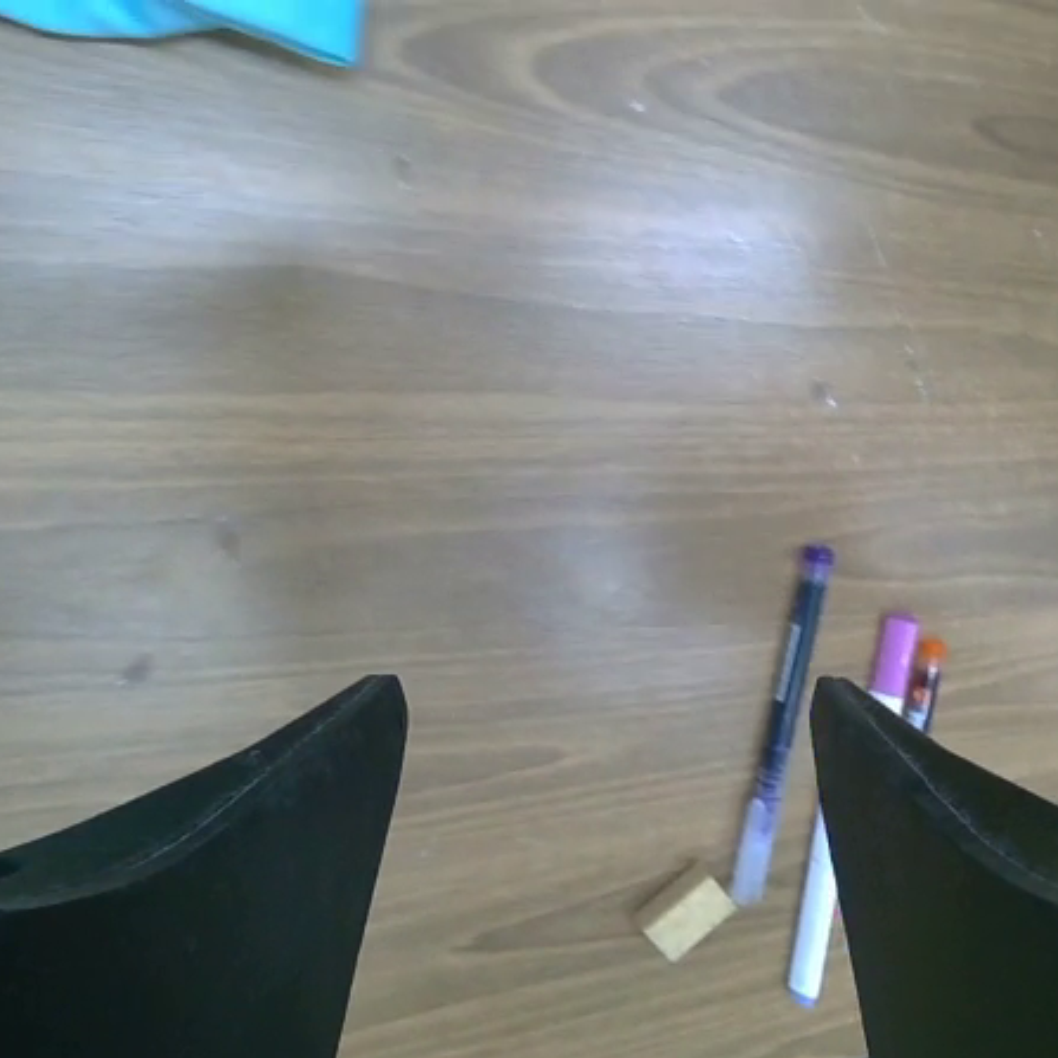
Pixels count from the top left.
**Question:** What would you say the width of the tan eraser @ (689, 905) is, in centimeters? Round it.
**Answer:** 3 centimeters

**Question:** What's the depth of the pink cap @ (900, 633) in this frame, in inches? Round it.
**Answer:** 14 inches

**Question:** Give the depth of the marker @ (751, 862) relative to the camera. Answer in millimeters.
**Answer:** 355 millimeters

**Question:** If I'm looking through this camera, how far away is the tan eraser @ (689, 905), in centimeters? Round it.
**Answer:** 35 centimeters

